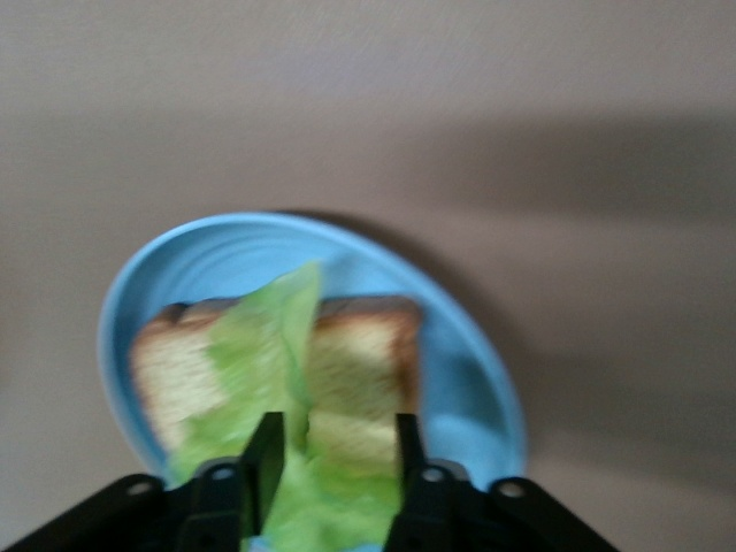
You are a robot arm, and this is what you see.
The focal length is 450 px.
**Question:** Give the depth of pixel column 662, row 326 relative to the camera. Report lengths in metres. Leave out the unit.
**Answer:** 0.164

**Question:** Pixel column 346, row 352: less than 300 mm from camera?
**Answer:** yes

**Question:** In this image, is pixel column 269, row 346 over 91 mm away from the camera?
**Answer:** yes

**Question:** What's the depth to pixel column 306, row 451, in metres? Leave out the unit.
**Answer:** 0.178

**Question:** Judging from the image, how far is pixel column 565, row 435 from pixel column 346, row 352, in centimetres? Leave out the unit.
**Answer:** 10.7

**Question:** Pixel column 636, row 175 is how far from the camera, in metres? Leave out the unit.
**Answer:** 0.146

